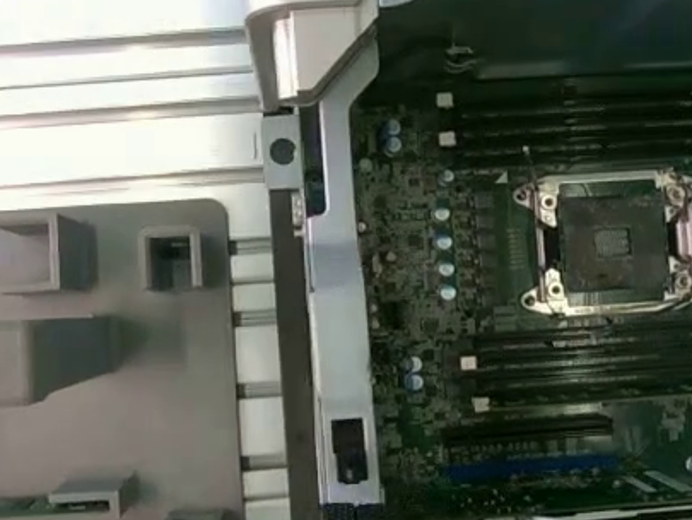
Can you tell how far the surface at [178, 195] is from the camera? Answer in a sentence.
The depth is 0.373 metres.

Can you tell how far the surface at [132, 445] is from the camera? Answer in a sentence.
The depth is 0.358 metres.

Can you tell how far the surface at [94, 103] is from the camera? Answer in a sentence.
The depth is 0.373 metres.

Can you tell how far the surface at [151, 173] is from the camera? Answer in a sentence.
The depth is 0.372 metres.

